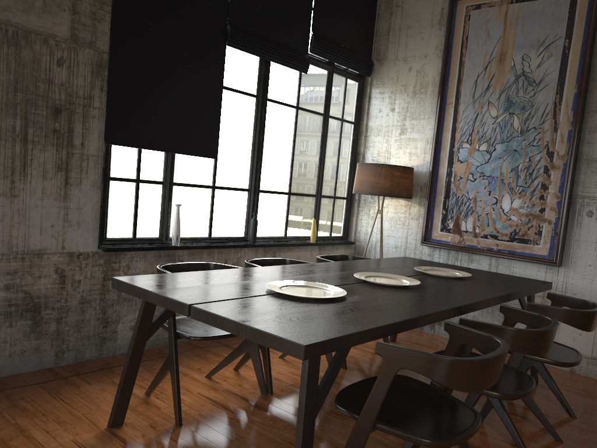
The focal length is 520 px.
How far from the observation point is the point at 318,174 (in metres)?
6.70

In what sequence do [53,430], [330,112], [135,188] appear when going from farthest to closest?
[330,112]
[135,188]
[53,430]

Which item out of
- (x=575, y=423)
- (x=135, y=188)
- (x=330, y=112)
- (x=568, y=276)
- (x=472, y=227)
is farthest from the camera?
(x=330, y=112)

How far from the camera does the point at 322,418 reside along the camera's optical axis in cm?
382

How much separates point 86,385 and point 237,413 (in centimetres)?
122

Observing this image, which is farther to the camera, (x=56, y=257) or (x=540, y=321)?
(x=56, y=257)

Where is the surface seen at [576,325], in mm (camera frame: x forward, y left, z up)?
(3737, -2013, -615)

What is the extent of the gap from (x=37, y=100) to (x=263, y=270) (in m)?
2.15

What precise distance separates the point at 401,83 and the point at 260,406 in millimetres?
4722

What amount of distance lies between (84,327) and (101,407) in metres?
1.02

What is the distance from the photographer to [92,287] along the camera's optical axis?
176 inches

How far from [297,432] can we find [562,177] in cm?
448

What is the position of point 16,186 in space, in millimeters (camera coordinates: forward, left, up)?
(3894, 2129, 409)

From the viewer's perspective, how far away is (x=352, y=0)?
6.61 meters

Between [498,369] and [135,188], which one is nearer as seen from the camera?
[498,369]

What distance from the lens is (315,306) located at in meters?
2.97

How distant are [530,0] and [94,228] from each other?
5.16 meters

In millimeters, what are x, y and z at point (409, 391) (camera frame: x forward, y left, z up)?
(2908, -625, -846)

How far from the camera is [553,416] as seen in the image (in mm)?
4261

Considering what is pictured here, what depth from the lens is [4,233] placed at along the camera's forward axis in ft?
12.7

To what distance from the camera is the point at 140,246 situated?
4.76 m

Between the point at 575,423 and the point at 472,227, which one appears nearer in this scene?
the point at 575,423

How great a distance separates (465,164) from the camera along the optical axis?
6209mm
